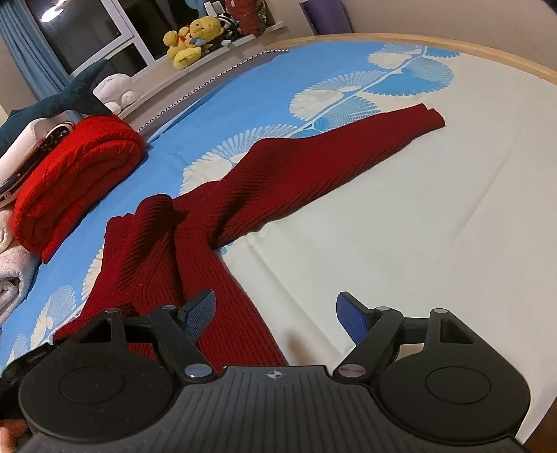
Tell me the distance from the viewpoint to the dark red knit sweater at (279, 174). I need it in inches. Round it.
~13 inches
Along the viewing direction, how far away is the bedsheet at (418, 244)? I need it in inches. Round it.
~9 inches
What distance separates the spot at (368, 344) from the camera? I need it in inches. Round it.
~3 inches
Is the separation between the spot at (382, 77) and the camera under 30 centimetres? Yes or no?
no
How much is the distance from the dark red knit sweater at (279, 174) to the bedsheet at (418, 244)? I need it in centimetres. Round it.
~20 centimetres
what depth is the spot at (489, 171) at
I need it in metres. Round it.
~0.22 metres
